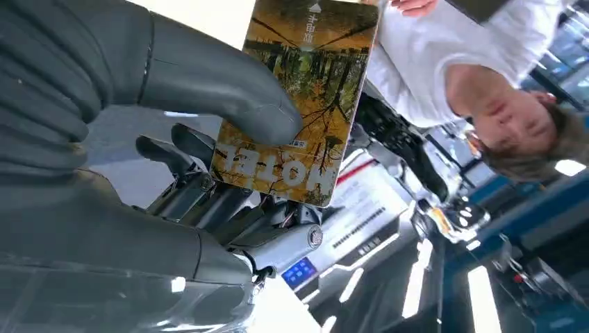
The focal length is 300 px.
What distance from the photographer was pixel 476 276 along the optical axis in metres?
3.19

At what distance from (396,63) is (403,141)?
121.3 cm

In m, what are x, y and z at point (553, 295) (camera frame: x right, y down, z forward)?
(1.511, 0.742, 1.744)

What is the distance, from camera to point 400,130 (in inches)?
81.02

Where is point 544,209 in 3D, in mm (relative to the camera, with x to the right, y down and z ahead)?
(2771, 456, 3299)

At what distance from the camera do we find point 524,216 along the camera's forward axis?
133.80 inches

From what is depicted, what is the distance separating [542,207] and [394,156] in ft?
8.60

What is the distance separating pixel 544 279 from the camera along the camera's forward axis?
175.6 cm

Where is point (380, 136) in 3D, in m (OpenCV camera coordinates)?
(0.570, -0.219, 2.016)

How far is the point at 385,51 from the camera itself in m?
0.92

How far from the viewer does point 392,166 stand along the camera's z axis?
185.9 cm

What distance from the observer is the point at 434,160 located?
1.93 m

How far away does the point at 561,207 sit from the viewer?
3.24 metres

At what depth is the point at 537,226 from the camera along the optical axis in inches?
133.41

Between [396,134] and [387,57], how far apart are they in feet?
3.93
